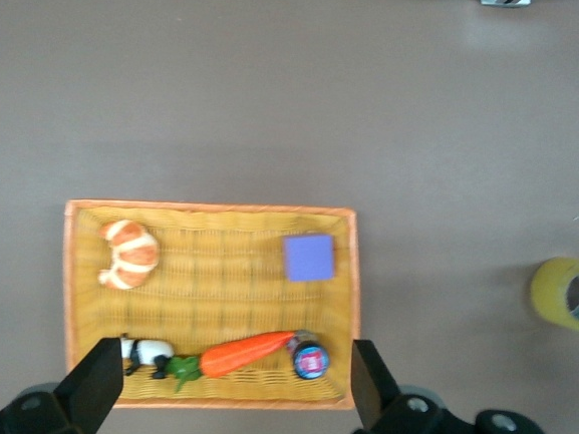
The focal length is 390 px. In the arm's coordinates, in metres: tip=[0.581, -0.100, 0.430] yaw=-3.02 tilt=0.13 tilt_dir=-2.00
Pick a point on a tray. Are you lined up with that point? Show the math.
Tray: at (352, 272)
Spot straight below the gripper: (236, 263)
Gap right in the picture ≈ 0.161 m
Gap up in the picture ≈ -0.011 m
Picture right, in the arm's axes = (cos(yaw), sin(yaw)) = (cos(-3.02), sin(-3.02)) = (-0.993, -0.121)
Picture up, in the arm's axes = (-sin(yaw), cos(yaw)) = (0.121, -0.993)
Move = gap right × picture right + gap up × picture up = 0.161 × (-0.993, -0.121) + (-0.011) × (0.121, -0.993) = (-0.161, -0.009) m
Goal = tip + move = (0.581, -0.100) + (-0.161, -0.009) = (0.420, -0.109) m
Distance to move = √((-0.161)² + (-0.009)²) = 0.161 m
Lined up (within 0.02 m)? 0.161 ≥ 0.02, so no
